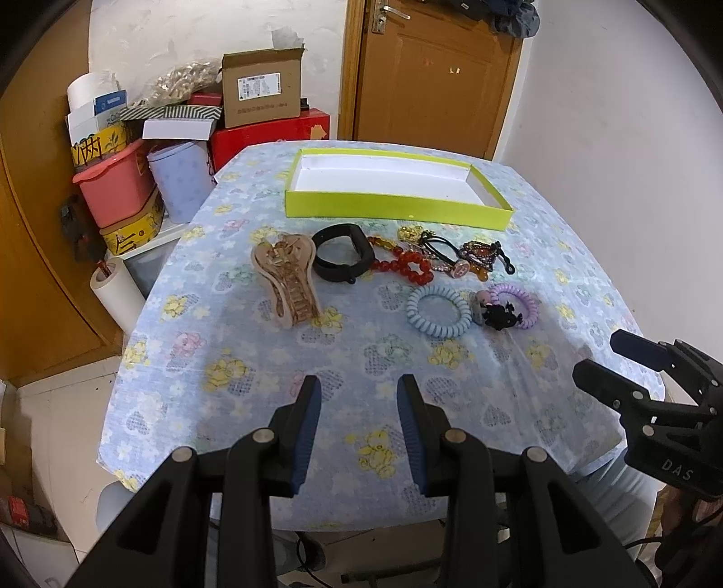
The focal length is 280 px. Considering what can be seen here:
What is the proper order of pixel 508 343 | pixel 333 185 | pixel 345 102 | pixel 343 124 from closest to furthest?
pixel 508 343 → pixel 333 185 → pixel 345 102 → pixel 343 124

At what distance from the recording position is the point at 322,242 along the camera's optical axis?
254 mm

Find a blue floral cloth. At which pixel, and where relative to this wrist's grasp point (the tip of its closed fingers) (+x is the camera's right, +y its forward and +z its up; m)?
(253, 362), offset (-0.072, 0.051, -0.001)

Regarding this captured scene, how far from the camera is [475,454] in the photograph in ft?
0.22

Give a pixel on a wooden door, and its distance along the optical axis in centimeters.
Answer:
(433,77), 82.9 centimeters

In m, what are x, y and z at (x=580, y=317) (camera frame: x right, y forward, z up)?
(0.248, 0.236, -0.008)

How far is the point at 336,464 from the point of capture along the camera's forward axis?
0.467 ft

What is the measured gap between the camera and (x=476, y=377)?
187 mm

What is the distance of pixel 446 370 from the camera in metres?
0.19

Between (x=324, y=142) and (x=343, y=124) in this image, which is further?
(x=343, y=124)

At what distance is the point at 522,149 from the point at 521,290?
1.45 metres

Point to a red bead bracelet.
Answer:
(402, 264)

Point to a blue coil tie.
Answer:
(437, 310)

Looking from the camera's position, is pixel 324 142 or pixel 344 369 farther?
pixel 324 142

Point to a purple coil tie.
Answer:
(519, 305)

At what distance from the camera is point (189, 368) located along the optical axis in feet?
0.56

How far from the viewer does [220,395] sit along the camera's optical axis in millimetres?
163

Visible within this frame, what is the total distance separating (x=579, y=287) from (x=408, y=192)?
0.26 metres

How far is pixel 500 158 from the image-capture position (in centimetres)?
130.1

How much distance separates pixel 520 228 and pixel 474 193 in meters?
0.09

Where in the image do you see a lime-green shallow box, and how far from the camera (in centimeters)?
[397, 206], 29.3 centimeters

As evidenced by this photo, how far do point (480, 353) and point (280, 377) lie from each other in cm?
14.9

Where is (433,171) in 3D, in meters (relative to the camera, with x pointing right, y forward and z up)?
(0.122, 0.397, 0.224)
